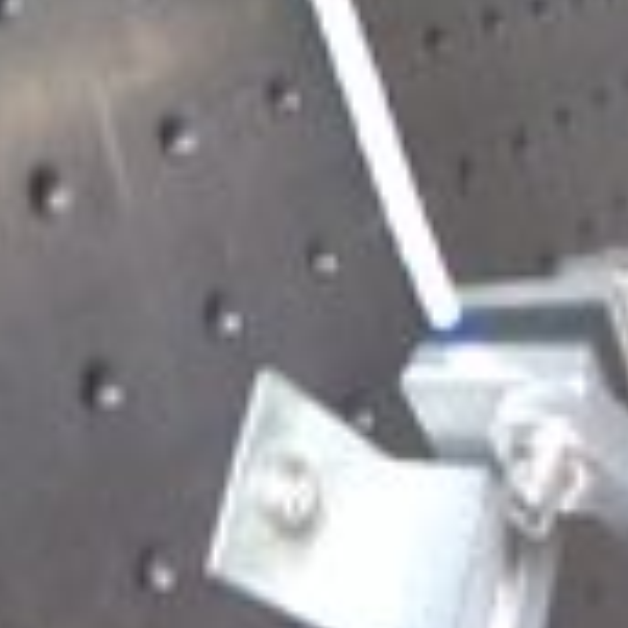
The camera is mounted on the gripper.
**Question:** I want to know how far point (230,10) is from point (602,222). Give it in centimeters.
**Answer:** 13.2

**Question:** In this picture, how far from the camera is point (135,368)? Give it in centimeters.
**Answer:** 12.2

**Question:** What's the camera's distance to point (602,222)? Give it in centimeters.
**Answer:** 21.9

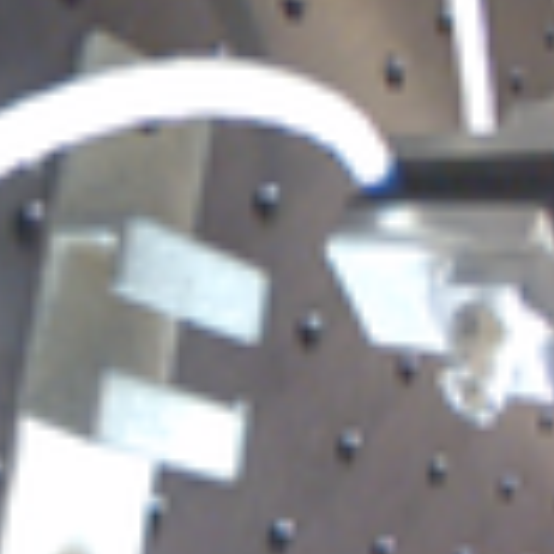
**Question:** I want to know how far the bracket @ (130,390) is from point (272,457). Give it in centimeters.
**Answer:** 6.2

**Question:** In this picture, how far from the camera is the bracket @ (130,390)? Give it in centimeters.
**Answer:** 13.4

**Question:** What's the camera's distance to point (272,457)? Give it in centimeters.
**Answer:** 19.0

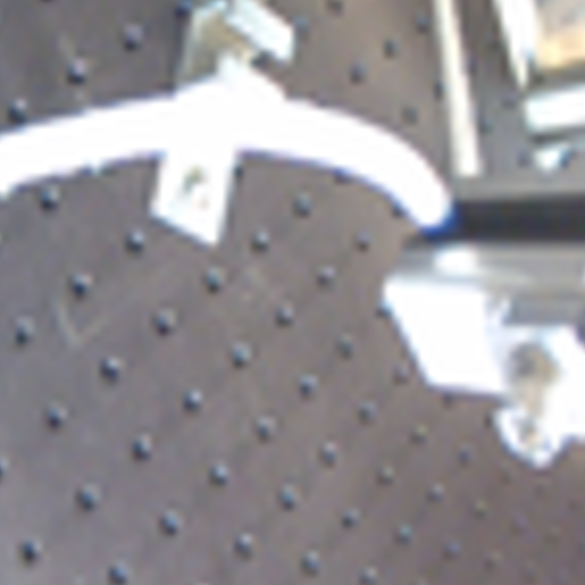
**Question:** I want to know how far point (263,371) is from point (129,188). Give it in centimeters.
**Answer:** 7.8

**Question:** In this picture, how far from the camera is point (388,54)? Give it in centimeters.
**Answer:** 39.5

**Question:** What's the camera's distance to point (530,121)? Give it in centimeters.
**Answer:** 47.3

